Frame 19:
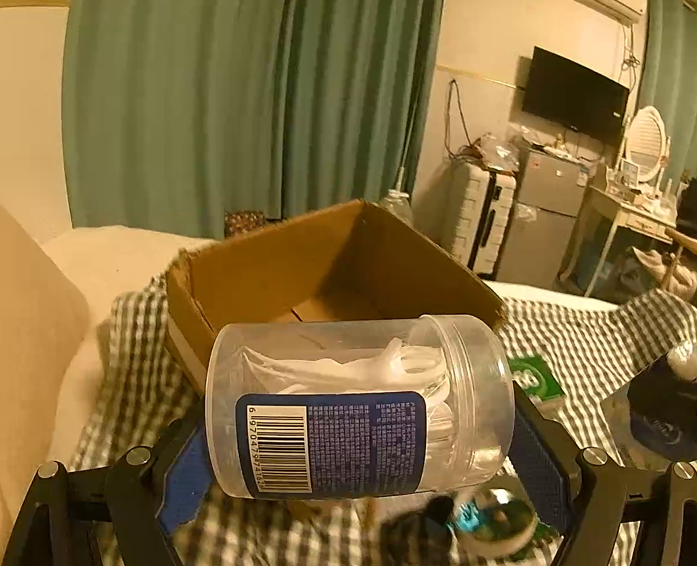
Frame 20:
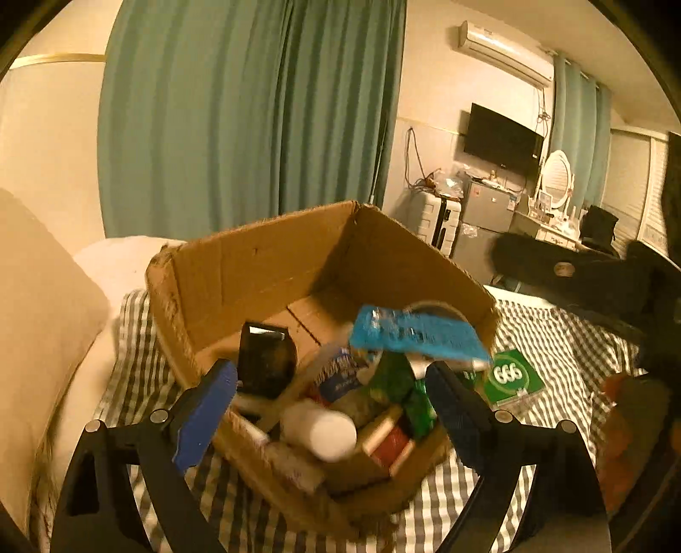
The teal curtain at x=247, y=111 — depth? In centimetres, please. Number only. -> 133.0
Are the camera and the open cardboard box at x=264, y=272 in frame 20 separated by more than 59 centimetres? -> no
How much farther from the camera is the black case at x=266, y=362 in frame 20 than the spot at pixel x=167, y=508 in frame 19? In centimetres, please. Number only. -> 16.9
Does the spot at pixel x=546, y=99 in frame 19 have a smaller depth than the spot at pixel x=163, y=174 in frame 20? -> no
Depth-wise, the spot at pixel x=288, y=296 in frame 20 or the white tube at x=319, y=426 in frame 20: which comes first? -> white tube at x=319, y=426 in frame 20
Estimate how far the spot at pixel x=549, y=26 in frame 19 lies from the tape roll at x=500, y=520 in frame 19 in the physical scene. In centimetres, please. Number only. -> 237.2
